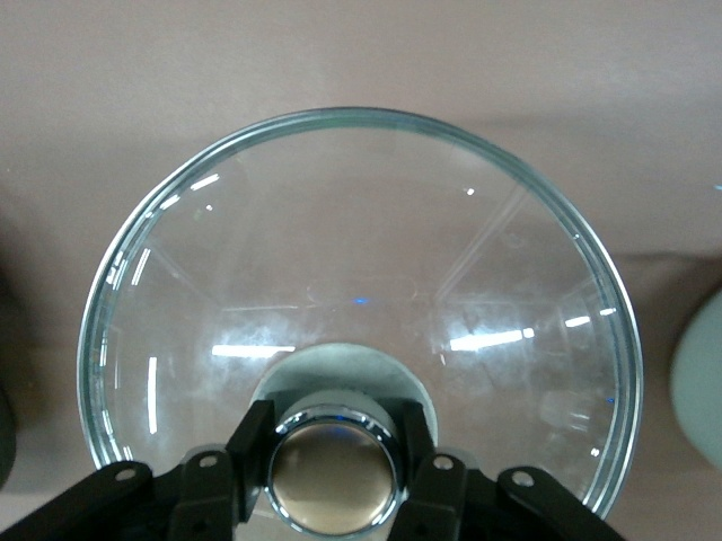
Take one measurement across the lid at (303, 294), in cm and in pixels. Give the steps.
Physical span ≈ 22.9 cm
Edges: (97, 275), (635, 326)
Apparent span = sqrt((635 - 97)^2 + (326 - 275)^2) = 540 px
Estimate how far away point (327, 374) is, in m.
0.155
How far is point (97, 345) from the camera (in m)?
0.194
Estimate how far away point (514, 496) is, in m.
0.102
